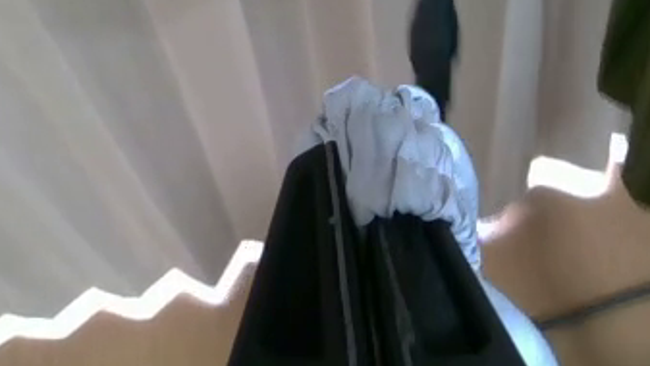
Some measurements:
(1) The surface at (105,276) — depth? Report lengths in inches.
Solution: 41.1 in
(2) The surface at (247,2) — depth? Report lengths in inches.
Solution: 27.9 in
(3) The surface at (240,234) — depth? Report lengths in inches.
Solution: 41.3 in
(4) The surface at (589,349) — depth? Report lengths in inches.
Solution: 40.7 in
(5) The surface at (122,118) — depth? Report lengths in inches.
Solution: 31.1 in
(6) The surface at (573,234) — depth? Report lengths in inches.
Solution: 45.9 in
